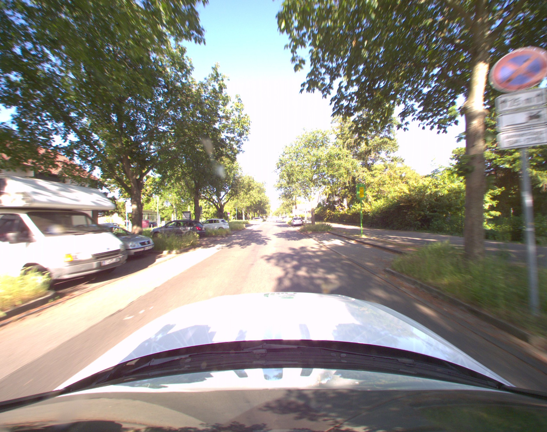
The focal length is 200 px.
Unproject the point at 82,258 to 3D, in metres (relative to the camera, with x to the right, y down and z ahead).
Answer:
(-4.73, 1.05, 4.97)

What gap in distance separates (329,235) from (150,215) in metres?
64.7

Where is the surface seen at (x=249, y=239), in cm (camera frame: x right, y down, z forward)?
(-195, 171, 1449)

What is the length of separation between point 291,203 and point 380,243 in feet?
190

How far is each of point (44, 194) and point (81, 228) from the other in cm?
121

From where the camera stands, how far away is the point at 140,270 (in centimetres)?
670

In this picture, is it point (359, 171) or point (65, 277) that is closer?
point (65, 277)

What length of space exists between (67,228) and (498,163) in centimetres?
2207

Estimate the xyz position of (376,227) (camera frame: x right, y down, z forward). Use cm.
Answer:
(914, 113, 1881)

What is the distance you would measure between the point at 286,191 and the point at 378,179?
18620 millimetres

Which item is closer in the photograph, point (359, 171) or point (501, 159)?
point (501, 159)

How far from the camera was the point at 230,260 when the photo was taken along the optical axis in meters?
7.41

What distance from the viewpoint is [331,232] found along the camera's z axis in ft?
56.5

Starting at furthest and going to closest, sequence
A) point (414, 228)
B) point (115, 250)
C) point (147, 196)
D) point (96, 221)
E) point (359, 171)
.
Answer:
point (359, 171)
point (414, 228)
point (147, 196)
point (96, 221)
point (115, 250)

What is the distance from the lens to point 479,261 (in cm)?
393

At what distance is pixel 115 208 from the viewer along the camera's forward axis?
6643mm

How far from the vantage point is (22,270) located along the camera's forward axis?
4501mm

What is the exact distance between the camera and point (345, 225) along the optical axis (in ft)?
80.7

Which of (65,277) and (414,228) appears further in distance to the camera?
(414,228)

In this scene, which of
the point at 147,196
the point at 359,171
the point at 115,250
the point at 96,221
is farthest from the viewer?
the point at 359,171

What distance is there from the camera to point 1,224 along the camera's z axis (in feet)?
16.1

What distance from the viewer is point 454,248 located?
196 inches

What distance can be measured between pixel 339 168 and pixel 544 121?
55.6 ft
